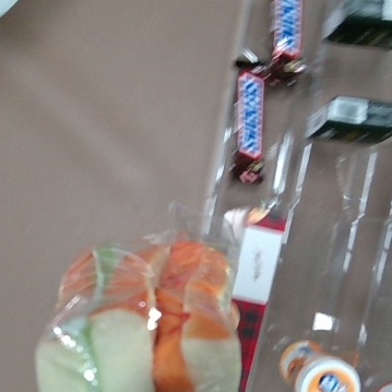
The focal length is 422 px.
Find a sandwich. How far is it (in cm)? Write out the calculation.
Location: (141, 370)
Opposite edges: (35, 369), (240, 369)
Span in pixels = 240 - 35 = 205 px
Real span ≈ 4.7 cm
Distance = focal length · real span / span in pixels = 422 · 4.7 / 205 = 9.7 cm
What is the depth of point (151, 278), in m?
0.109
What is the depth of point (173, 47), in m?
0.521
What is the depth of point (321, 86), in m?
0.520
